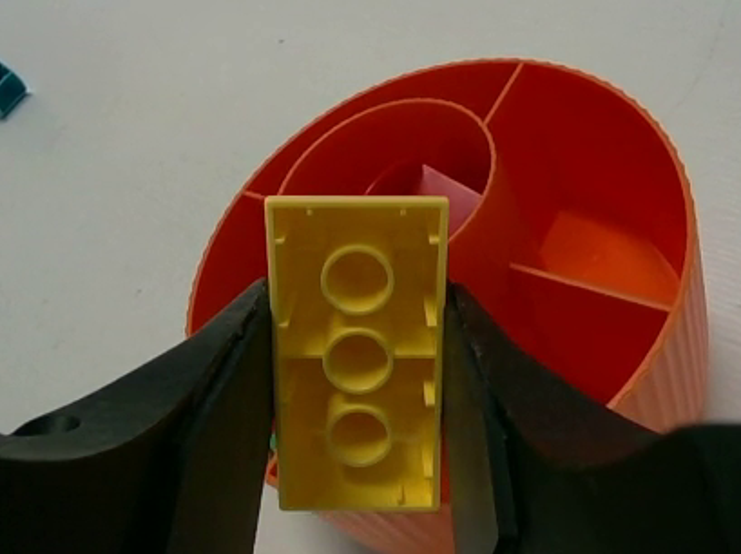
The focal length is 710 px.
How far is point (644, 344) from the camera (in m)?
0.17
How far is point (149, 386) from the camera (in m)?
0.09
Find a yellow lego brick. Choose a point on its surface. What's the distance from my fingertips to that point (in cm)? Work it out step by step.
Where the fingertips would meet: pixel (361, 299), depth ~ 14.9 cm
Yellow lego brick: pixel (357, 265), depth ~ 13.0 cm
Ahead = object depth - fingertip depth = 13.0 - 14.9 = -1.9 cm
Right of the fingertips ~ 0.0 cm
Down from the fingertips ~ -0.8 cm
Straight-line distance = sqrt(ahead**2 + right**2 + down**2) = sqrt((-1.9)**2 + 0.0**2 + (-0.8)**2) = 2.1 cm
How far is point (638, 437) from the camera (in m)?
0.07
